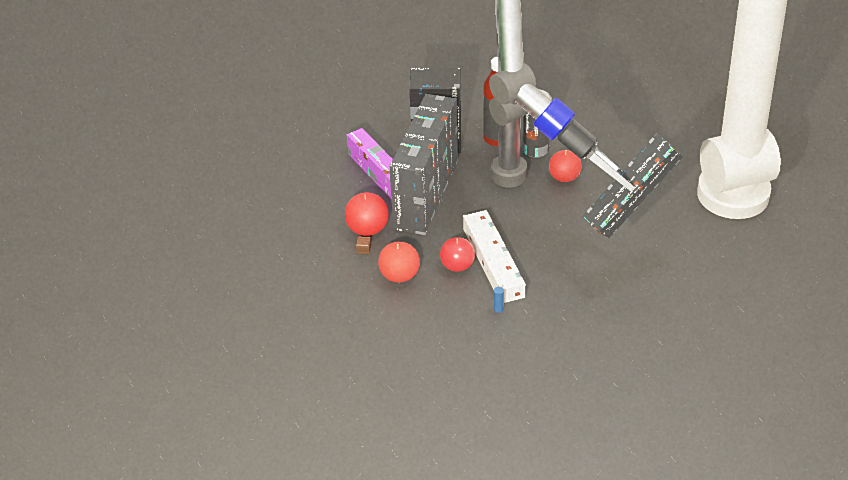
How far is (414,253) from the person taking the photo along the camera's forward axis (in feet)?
7.103

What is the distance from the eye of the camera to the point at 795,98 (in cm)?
253.7

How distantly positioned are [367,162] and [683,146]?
2.065 feet

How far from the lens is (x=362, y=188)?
2.379 m

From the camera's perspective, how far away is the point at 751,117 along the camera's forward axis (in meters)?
2.156

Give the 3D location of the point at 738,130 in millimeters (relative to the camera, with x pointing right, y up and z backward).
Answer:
(559, 195, -2180)

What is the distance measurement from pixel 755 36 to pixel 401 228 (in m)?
0.716

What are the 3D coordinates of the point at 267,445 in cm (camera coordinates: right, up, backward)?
(-24.8, -32.6, -194.4)

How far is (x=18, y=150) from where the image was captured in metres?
2.499

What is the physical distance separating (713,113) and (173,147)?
3.622 ft

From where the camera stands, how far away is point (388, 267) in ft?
7.061

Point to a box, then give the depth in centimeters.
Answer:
[642,182], 202.2 centimeters

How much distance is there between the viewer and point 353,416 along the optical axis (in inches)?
77.95

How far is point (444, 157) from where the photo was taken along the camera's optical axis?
2313 mm

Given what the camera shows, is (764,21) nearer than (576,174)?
Yes

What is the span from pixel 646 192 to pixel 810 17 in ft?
3.127

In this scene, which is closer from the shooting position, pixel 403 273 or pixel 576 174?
pixel 403 273

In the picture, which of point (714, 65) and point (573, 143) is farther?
point (714, 65)
